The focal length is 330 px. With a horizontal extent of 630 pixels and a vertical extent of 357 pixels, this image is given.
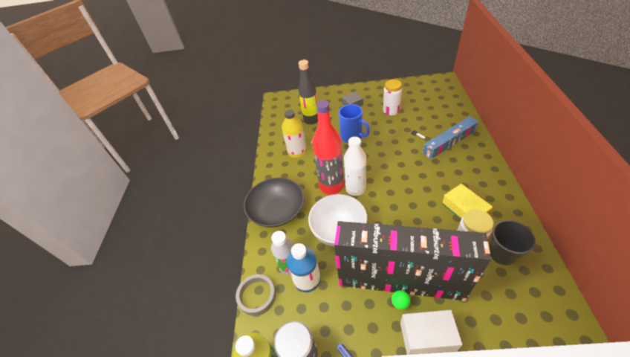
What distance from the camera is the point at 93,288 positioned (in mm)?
1614

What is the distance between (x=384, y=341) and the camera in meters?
0.70

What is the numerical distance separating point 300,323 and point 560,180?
668 mm

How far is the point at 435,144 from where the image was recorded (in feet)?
3.32

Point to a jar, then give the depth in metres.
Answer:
(392, 97), 1.124 metres

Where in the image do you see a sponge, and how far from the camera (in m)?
[464, 201], 0.866 m

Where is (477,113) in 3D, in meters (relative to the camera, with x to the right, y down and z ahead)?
(0.567, -0.227, 1.148)

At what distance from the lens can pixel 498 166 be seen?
3.224 feet

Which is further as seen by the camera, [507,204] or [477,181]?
[477,181]

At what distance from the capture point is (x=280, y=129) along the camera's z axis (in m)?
1.21

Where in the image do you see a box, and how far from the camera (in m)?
[450,137], 1.024 m

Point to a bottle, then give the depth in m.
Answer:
[293,134], 1.025 m

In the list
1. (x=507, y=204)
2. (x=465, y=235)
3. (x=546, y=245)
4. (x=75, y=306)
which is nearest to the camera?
(x=465, y=235)

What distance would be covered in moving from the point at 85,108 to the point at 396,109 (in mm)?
1714

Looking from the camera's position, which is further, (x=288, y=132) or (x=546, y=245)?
(x=288, y=132)

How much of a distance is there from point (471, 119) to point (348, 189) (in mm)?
479

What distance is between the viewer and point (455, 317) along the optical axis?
722mm

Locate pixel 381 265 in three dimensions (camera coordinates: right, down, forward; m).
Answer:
(0.137, 0.178, 0.678)

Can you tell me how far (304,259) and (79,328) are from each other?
1397 mm

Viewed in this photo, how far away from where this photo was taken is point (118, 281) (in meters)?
1.62

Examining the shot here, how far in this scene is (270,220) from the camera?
0.94 meters
